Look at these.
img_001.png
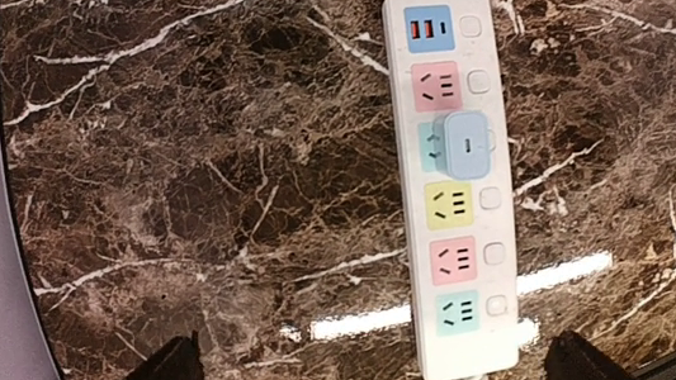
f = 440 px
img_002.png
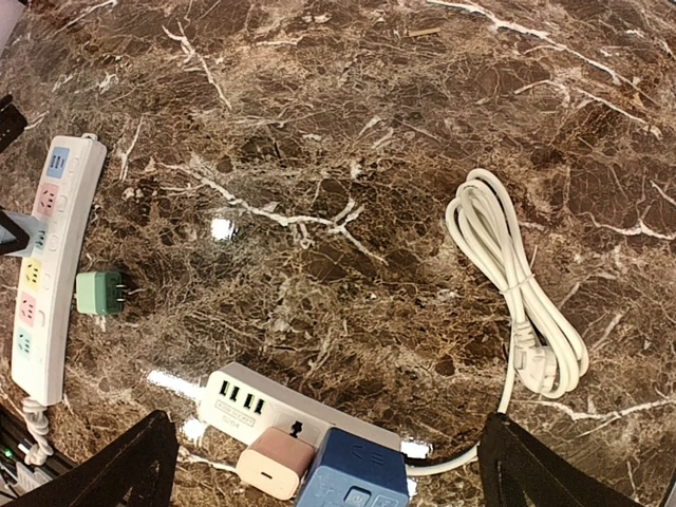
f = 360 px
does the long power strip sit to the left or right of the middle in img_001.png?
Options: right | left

right

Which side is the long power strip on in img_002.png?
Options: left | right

left

